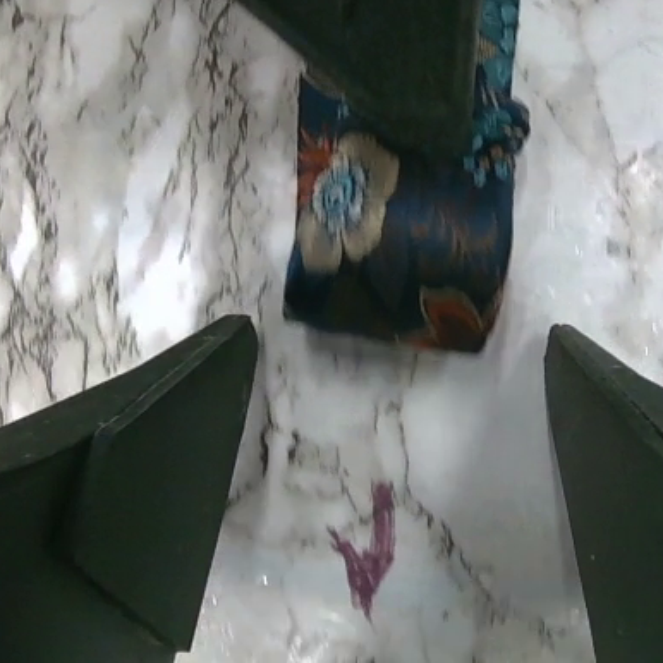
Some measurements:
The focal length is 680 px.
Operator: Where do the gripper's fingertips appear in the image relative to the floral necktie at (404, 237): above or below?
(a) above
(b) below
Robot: (b) below
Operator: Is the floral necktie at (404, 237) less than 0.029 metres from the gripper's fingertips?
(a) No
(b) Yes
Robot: (a) No
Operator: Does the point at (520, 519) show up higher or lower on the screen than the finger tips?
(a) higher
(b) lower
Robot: (b) lower
